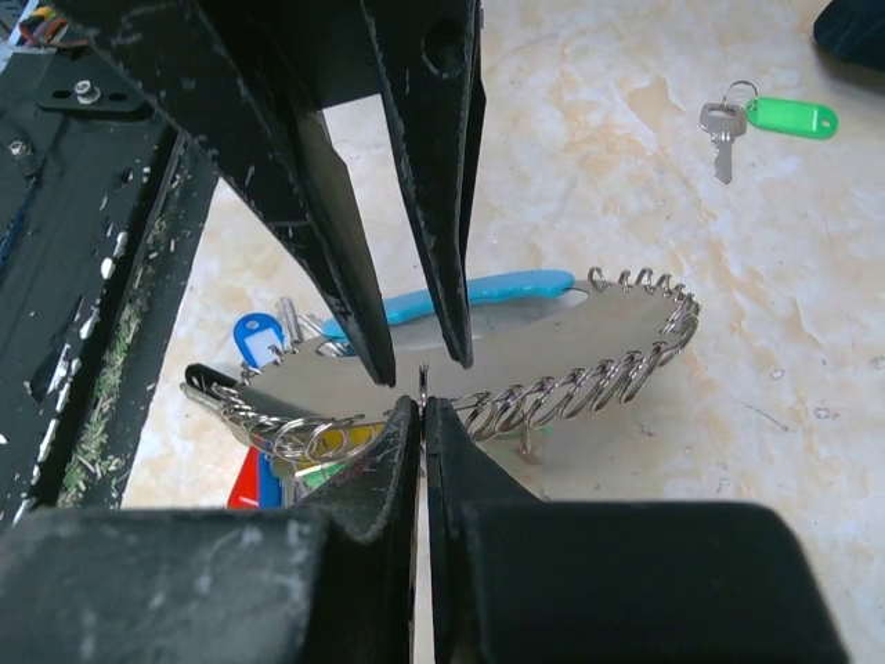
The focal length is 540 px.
> If you push the green tag at pixel (799,118) sideways from its left side, as seen from the camera, does it move toward the gripper or away from the gripper?
Away from the gripper
> If the gripper must avoid moving toward the green tag at pixel (799,118), should it shift left or right in the camera image?
Left
